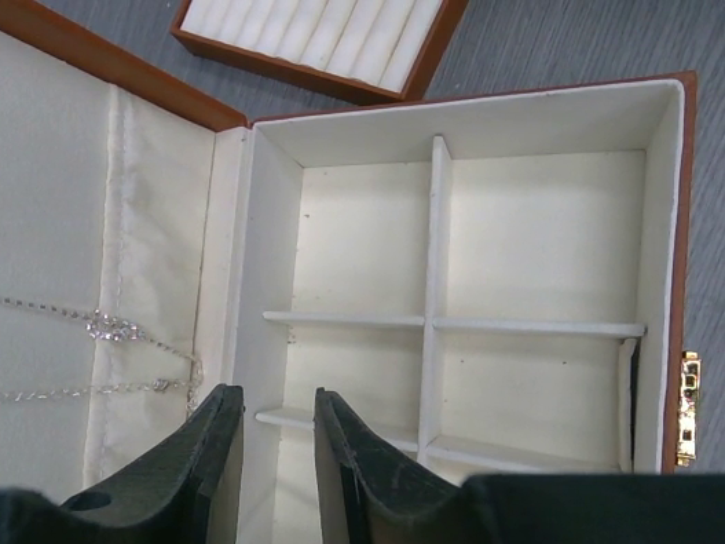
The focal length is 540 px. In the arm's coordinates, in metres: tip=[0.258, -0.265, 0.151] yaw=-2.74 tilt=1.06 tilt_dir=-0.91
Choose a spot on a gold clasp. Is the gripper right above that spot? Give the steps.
Gold clasp: pixel (689, 391)
Where the gripper would land: (391, 399)
Error right in the picture ≈ 0.112 m
Error up in the picture ≈ 0.001 m
Picture right, in the arm's axes = (cos(yaw), sin(yaw)) = (cos(-2.74), sin(-2.74)) = (-0.920, -0.391)
Picture up, in the arm's axes = (-sin(yaw), cos(yaw)) = (0.391, -0.920)
Move = error right · picture right + error up · picture up = 0.112 · (-0.920, -0.391) + 0.001 · (0.391, -0.920) = (-0.103, -0.045) m
Goal = tip + move = (0.258, -0.265) + (-0.103, -0.045) = (0.155, -0.310) m
Distance to move = √((-0.103)² + (-0.045)²) = 0.112 m
Lined up (within 0.02 m)? 0.112 ≥ 0.02, so no
